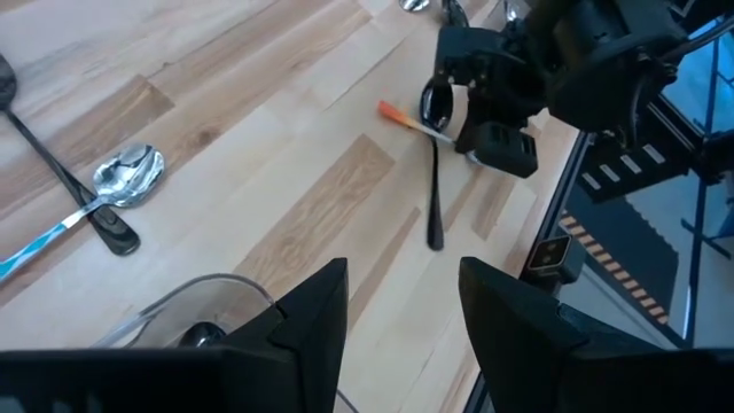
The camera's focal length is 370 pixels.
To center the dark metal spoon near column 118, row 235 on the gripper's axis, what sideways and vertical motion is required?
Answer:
19.3 centimeters to the left, 5.3 centimeters down
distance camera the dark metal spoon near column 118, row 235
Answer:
26.7 centimeters
